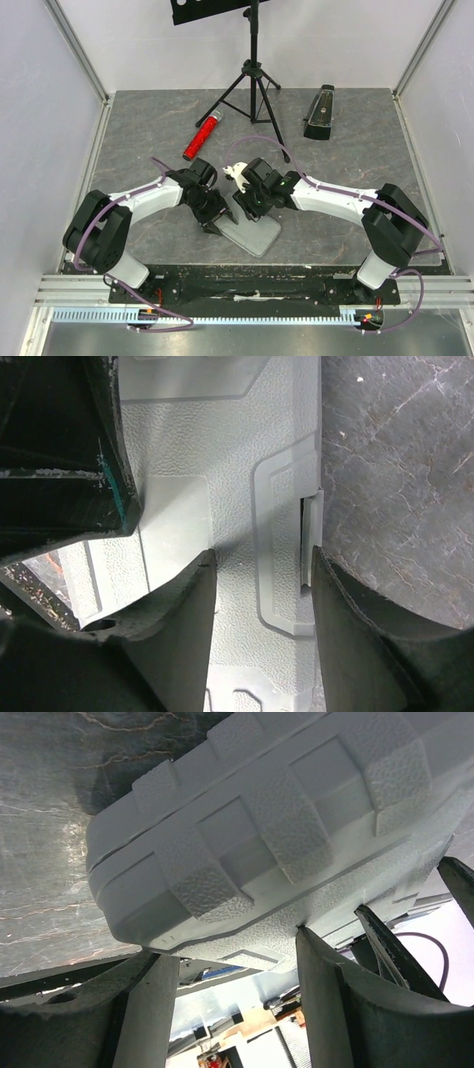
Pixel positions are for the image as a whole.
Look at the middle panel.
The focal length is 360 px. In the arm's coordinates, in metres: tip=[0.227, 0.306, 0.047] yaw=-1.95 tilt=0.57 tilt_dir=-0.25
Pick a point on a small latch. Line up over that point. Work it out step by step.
Small latch: pixel (312, 536)
Going straight down, the gripper lands at: (263, 554)
Error right in the image ≈ 0.020 m
Error up in the image ≈ 0.007 m
Image right, in the arm's axes = (cos(yaw), sin(yaw)) = (cos(-1.95), sin(-1.95)) = (-0.370, -0.929)
Image up, in the arm's axes = (-sin(yaw), cos(yaw)) = (0.929, -0.370)
Move = error right · image right + error up · image up = 0.020 · (-0.370, -0.929) + 0.007 · (0.929, -0.370) = (-0.001, -0.021) m
Goal = tip + move = (0.227, 0.306) + (-0.001, -0.021) = (0.226, 0.285) m
Length of the move = √((-0.001)² + (-0.021)²) = 0.021 m
Lined up to begin with (within 0.02 m)? 0.021 ≥ 0.02, so no
